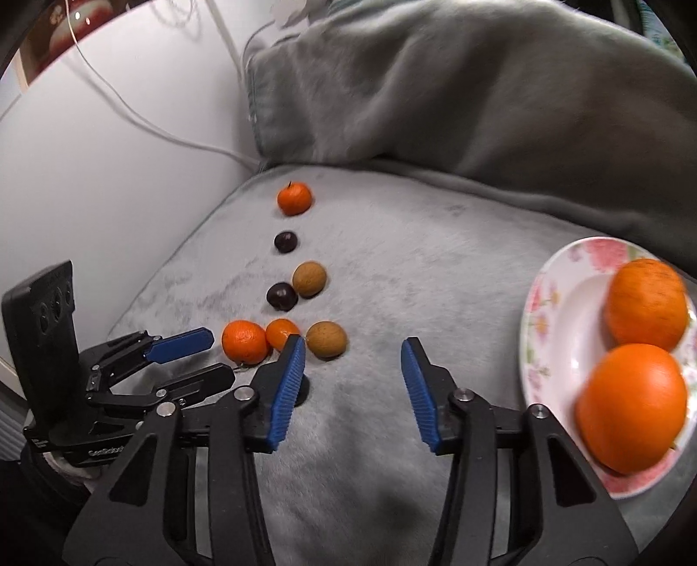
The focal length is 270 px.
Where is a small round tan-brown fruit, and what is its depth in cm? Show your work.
Location: (327, 341)
Edge pixels: (326, 321), (326, 358)
Apparent size = 358 - 321 = 37 px
Real size ≈ 2.5 cm
Depth = focal length · real size / apparent size = 270 · 2.5 / 37 = 18.2 cm
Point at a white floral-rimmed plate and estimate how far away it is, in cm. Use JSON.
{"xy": [565, 337], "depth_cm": 12.7}
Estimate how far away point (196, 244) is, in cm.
33.6
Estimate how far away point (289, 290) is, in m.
0.218
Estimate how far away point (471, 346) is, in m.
0.156
